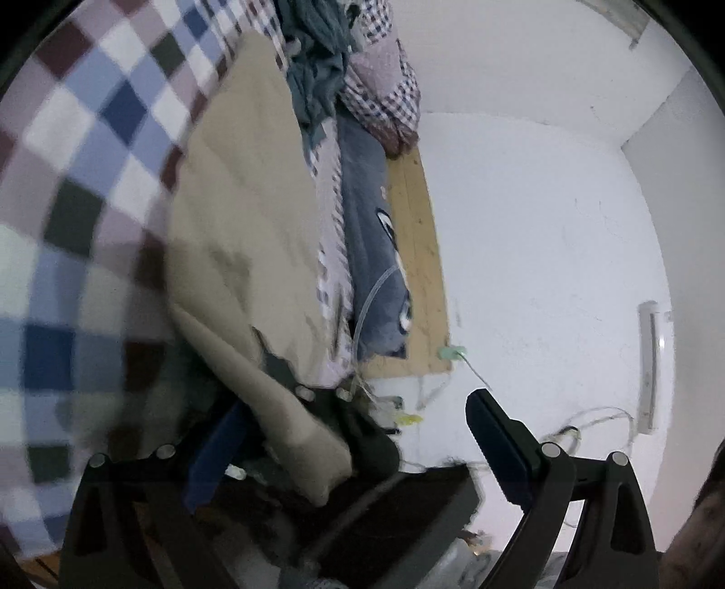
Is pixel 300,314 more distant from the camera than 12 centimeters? yes
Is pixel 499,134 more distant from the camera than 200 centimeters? no
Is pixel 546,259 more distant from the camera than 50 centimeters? yes
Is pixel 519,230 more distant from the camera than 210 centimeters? no
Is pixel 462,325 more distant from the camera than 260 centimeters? no
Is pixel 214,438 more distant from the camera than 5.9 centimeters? yes
